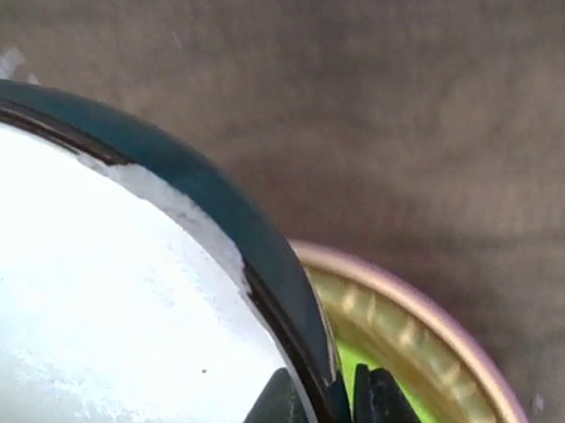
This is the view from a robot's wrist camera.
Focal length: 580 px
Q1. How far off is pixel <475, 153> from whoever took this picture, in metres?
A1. approximately 0.210 metres

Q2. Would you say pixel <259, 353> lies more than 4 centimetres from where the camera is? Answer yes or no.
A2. yes

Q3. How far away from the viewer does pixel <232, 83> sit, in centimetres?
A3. approximately 23.3 centimetres

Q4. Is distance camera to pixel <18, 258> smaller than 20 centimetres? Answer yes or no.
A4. yes

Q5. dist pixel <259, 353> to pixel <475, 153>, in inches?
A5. approximately 5.5 inches

